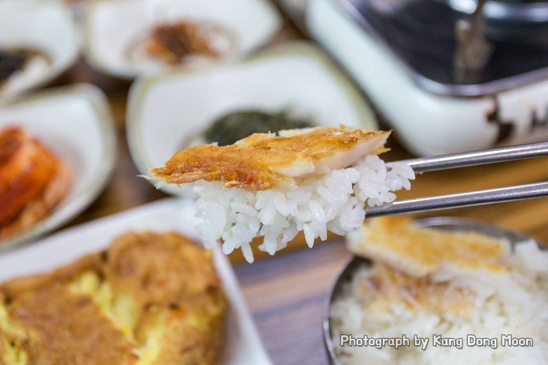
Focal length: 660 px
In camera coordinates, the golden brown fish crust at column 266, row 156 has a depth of twenty-one centimetres.
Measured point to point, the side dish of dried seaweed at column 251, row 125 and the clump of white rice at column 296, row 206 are fifteen centimetres apart.
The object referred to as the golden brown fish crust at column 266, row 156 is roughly seven centimetres long.
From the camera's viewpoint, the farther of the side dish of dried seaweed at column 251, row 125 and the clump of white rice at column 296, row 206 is the side dish of dried seaweed.
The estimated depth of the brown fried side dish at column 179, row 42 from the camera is forty-two centimetres.
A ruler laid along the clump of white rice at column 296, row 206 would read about seven centimetres.
